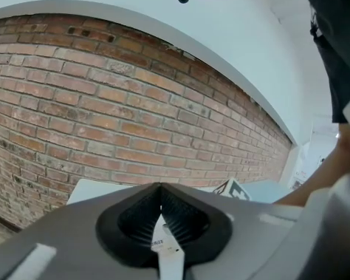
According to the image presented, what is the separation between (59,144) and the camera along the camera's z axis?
320mm

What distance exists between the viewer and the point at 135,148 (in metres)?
0.465

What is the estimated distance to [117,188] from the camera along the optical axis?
44.0 cm

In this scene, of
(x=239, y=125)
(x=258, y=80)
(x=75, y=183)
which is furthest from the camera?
(x=239, y=125)

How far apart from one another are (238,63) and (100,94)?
0.628m

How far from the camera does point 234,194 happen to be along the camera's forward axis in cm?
17.9

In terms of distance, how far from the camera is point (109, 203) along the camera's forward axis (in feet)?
0.195

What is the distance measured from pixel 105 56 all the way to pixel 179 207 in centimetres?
52.8

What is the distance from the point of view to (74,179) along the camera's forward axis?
37.3 cm

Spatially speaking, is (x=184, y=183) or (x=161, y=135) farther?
(x=184, y=183)

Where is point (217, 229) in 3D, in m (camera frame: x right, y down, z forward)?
(0.023, 0.046, 0.048)

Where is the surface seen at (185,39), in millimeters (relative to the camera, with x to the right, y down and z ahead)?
(51, -378, 327)

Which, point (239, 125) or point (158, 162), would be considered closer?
point (158, 162)

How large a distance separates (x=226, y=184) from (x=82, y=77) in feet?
1.865

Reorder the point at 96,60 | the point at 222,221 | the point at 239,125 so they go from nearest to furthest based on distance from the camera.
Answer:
the point at 222,221, the point at 96,60, the point at 239,125

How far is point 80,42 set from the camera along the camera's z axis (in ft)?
0.834

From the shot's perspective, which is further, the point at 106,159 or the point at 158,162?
the point at 158,162

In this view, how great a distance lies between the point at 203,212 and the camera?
62mm

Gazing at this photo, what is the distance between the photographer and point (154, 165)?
1.720ft

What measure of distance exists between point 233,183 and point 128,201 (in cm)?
20.2

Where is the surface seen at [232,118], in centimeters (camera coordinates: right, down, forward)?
(37.2, -13.3, 68.3)

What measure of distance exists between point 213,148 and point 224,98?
1.010 feet

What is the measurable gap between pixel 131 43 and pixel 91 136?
42.8cm
